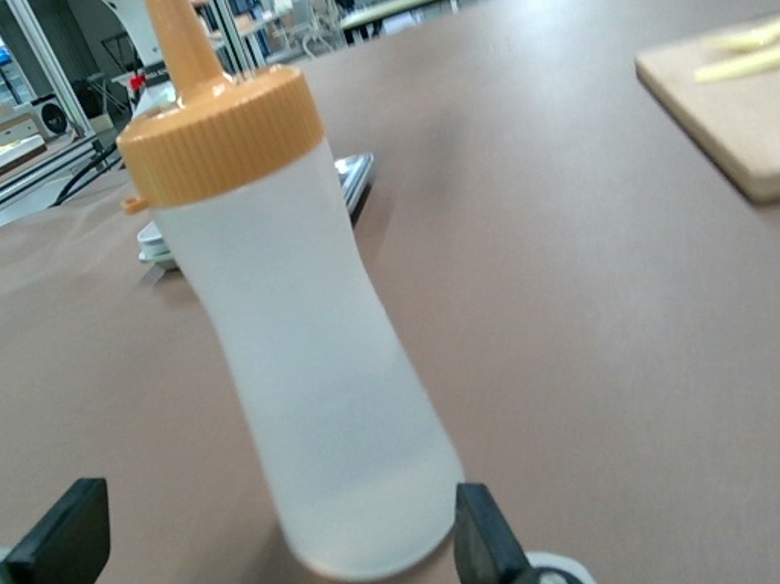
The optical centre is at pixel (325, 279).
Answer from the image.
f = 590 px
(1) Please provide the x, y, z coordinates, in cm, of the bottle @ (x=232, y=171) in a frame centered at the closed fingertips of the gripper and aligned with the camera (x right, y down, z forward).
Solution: [-1.1, -8.5, -2.8]
